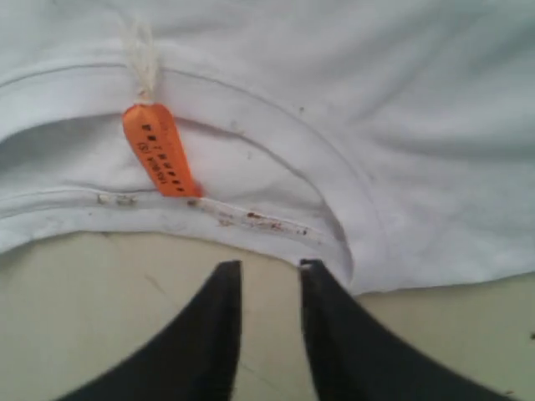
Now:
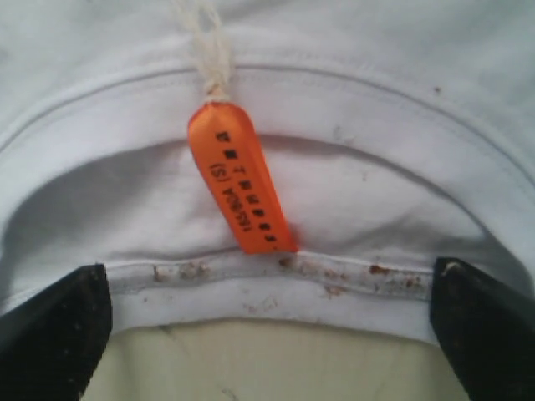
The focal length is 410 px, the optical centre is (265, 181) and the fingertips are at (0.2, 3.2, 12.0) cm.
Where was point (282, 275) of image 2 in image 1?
[191, 210]
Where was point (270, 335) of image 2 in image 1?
[181, 245]
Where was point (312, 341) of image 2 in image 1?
[211, 251]
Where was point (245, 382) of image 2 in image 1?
[161, 272]
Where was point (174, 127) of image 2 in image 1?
[115, 105]
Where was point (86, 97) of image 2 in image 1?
[48, 73]
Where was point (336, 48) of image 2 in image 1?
[236, 69]
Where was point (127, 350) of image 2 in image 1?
[76, 244]
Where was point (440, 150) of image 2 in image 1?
[300, 147]
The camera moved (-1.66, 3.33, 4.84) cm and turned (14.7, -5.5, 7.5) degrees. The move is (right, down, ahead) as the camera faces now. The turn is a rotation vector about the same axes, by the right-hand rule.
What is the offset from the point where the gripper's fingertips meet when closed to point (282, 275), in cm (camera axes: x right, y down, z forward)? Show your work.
Same point in image 1: (191, 210)
Lens distortion: small
With the camera's turn undone = (191, 210) rotated by (-14.7, 5.5, -7.5) degrees = (240, 326)
Parallax in y = 326 - 275 = 51 px
Pixels from centre = 326 - 181 = 145 px
Depth = (focal length × move down - pixels from centre × move ahead) / parallax = (410 × 3.33 - 145 × 4.84) / 51 = (1365.3 - 701.8) / 51 = 663.5 / 51 = 13.0 cm
Right of the camera = (x - centre x) × depth / focal length = (282 - 265) × 13.0 / 410 = 0.5 cm
Down from the camera = (y - centre y) × depth / focal length = (275 - 181) × 13.0 / 410 = 3.0 cm
Offset = (right, down, depth) - fingertips = (0.5, 3.0, 13.0) - (0.2, 3.2, 12.0) = (0.3, -0.2, 1.0) cm
Is that point where the fingertips would close? maybe
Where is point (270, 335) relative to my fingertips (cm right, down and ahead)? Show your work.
Same point in image 1: (181, 245)
Lens distortion: small
With the camera's turn undone = (181, 245) rotated by (-14.7, 5.5, -7.5) degrees = (233, 367)
Parallax in x = 233 - 270 = -37 px
Pixels from centre = 233 - 265 = -32 px
Depth = (focal length × move right - pixels from centre × move ahead) / parallax = (410 × (-1.66) - (-32) × 4.84) / (-37) = (-680.6 - (-154.88)) / (-37) = -525.72 / (-37) = 14.2 cm
Right of the camera = (x - centre x) × depth / focal length = (270 - 265) × 14.2 / 410 = 0.2 cm
Down from the camera = (y - centre y) × depth / focal length = (335 - 181) × 14.2 / 410 = 5.3 cm
Offset = (right, down, depth) - fingertips = (0.2, 5.3, 14.2) - (0.2, 3.2, 12.0) = (0.0, 2.1, 2.2) cm
Is that point where the fingertips would close? no
